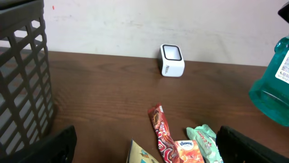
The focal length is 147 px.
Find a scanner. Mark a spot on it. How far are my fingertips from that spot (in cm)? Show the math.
Where the fingertips would meet: pixel (144, 134), depth ≈ 9.5 cm
Scanner: pixel (172, 60), depth ≈ 54.7 cm
Ahead = object depth - fingertip depth = 54.7 - 9.5 = 45.2 cm
Right of the fingertips ≈ 10.0 cm
Down from the fingertips ≈ -11.2 cm
Straight-line distance = √(ahead² + right² + down²) = √(45.2² + 10.0² + (-11.2)²) = 47.6 cm
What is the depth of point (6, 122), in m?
0.174
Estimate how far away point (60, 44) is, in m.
0.579
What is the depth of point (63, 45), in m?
0.583
